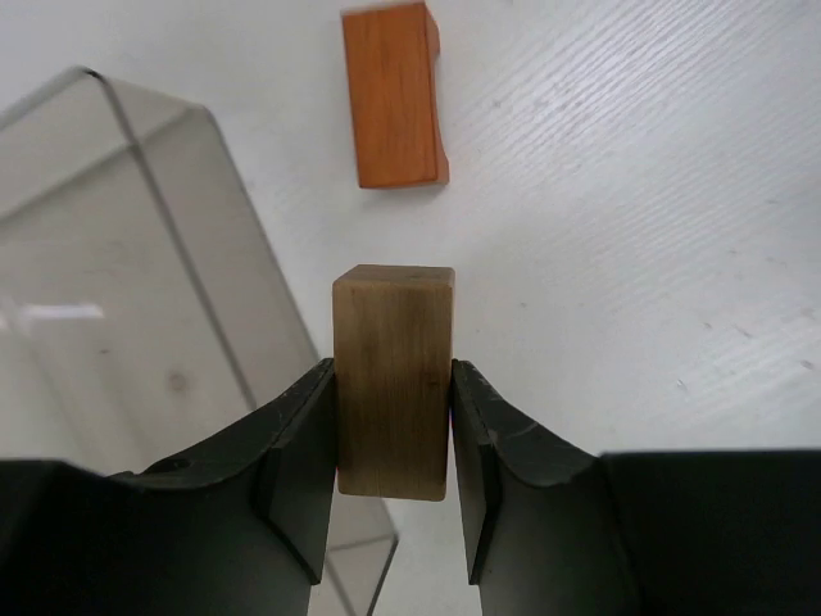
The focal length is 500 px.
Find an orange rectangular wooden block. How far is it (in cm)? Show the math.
Location: (391, 41)
Opposite edges: (350, 101), (436, 92)
Apparent span = √((436 − 350)² + (101 − 92)²) = 86 px
Physical span ≈ 3.0 cm
Distance = focal length × physical span ÷ apparent span = 500 × 3.0 ÷ 86 = 17.4 cm
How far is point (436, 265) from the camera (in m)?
0.211
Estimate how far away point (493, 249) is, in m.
0.205
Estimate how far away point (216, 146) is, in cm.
21.8
